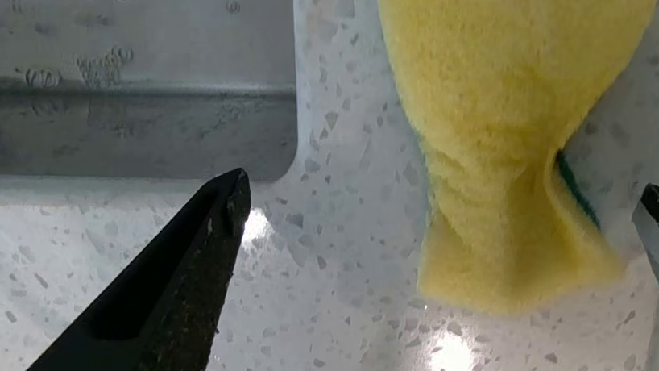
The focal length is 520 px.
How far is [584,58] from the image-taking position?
0.355 ft

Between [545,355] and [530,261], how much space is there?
0.043 m

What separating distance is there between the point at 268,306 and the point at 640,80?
0.378ft

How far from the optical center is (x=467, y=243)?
119 mm

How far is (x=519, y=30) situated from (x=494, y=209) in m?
0.039

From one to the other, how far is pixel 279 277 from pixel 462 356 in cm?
5.7

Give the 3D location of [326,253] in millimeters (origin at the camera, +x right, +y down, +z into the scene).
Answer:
(0, 19, 146)

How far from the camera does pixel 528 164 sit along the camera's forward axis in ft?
0.375

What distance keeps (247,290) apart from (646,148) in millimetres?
114

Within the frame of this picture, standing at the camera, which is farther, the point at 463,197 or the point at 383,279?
the point at 383,279

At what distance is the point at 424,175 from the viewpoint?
0.137 metres

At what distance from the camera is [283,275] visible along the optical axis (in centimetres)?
14.9

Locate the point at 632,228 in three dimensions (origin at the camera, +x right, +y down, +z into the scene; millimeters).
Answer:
(82, 11, 130)

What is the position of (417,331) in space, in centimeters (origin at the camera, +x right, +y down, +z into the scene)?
(2.6, 4.2, 14.6)

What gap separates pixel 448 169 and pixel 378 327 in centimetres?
5.5

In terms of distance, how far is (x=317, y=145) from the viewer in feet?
0.460

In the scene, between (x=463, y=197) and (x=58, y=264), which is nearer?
(x=463, y=197)

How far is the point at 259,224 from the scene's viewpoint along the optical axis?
0.482 ft

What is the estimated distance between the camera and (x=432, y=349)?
147mm

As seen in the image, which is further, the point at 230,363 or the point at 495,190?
the point at 230,363

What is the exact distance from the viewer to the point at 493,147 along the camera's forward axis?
11.5 cm
